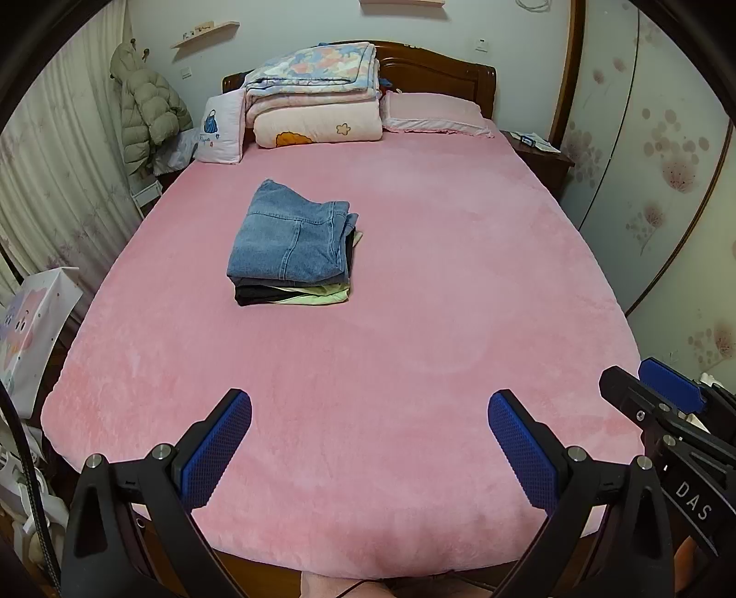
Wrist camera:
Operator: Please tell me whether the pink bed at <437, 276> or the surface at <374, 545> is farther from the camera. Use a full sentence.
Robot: Between the pink bed at <437, 276> and the surface at <374, 545>, the object deeper in the scene is the pink bed at <437, 276>.
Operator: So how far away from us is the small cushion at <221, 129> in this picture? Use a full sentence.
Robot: In camera coordinates, the small cushion at <221, 129> has a depth of 1024 mm.
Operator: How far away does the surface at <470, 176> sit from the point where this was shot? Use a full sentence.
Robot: The surface at <470, 176> lies at roughly 975 mm from the camera.
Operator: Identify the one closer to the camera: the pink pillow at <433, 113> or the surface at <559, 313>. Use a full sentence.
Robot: In this photo, of the pink pillow at <433, 113> and the surface at <559, 313>, the one closer to the camera is the surface at <559, 313>.
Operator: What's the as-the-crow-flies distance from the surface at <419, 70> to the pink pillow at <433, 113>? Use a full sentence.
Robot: The surface at <419, 70> and the pink pillow at <433, 113> sit about 393 mm from each other.
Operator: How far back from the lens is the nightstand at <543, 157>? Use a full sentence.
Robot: In this image, the depth of the nightstand at <543, 157> is roughly 1315 mm.
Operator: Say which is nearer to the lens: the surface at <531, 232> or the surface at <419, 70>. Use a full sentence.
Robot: Depth-wise, of the surface at <531, 232> and the surface at <419, 70>, the nearer is the surface at <531, 232>.
